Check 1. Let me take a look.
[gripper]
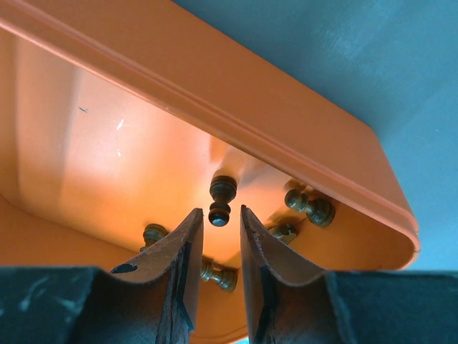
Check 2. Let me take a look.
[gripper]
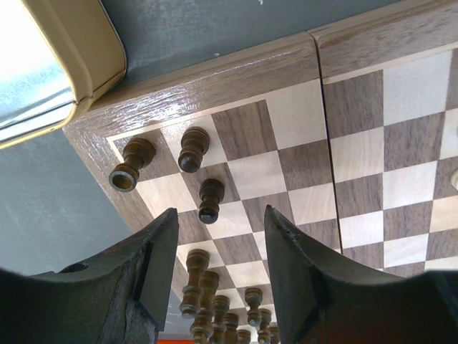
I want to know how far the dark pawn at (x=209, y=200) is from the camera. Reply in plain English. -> Around 16.0 centimetres.
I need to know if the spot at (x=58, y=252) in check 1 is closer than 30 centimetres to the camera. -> yes
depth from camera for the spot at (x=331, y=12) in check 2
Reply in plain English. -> Maybe 14.0 centimetres.
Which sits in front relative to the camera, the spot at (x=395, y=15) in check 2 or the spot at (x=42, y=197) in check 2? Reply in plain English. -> the spot at (x=395, y=15) in check 2
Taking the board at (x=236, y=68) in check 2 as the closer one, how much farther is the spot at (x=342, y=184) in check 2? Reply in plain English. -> 3.5 centimetres more distance.
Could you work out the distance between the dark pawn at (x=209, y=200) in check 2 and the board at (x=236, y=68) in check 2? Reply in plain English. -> The distance is about 7.2 centimetres.
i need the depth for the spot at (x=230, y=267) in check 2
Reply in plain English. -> Close to 22.1 centimetres.
